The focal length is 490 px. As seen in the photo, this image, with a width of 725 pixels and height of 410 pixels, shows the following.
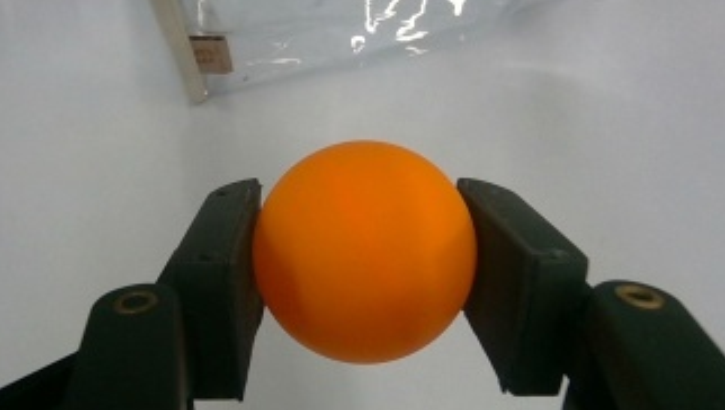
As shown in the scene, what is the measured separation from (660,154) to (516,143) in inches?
3.10

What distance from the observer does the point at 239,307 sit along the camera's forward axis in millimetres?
79

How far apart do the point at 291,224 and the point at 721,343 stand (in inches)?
11.17

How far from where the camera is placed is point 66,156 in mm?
280

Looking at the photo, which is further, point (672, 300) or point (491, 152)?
point (491, 152)

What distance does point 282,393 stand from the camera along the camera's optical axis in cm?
26.5

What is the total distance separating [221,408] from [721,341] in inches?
10.77

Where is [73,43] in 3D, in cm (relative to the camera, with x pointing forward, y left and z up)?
(29.0, 17.7, 9.9)

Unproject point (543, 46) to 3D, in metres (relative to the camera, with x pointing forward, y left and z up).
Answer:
(0.292, -0.102, 0.090)

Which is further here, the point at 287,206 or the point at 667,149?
the point at 667,149

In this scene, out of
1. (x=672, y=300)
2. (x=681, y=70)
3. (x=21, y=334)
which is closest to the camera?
(x=672, y=300)

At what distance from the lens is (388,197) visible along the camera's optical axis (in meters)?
0.09

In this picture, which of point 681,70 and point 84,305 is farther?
point 681,70

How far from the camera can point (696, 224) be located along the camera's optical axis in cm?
28.1

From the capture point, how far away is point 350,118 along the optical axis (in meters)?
0.29

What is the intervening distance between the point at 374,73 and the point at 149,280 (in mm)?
177

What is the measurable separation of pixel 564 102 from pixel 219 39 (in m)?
0.19

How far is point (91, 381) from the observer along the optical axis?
0.06 m

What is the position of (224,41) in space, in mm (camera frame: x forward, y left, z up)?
(235, 67, 79)

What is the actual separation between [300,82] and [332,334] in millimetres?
224

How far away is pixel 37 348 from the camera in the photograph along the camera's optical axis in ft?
0.87

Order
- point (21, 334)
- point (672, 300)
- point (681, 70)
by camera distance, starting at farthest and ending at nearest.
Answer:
point (681, 70) > point (21, 334) > point (672, 300)

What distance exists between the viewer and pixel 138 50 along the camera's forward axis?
11.40 inches
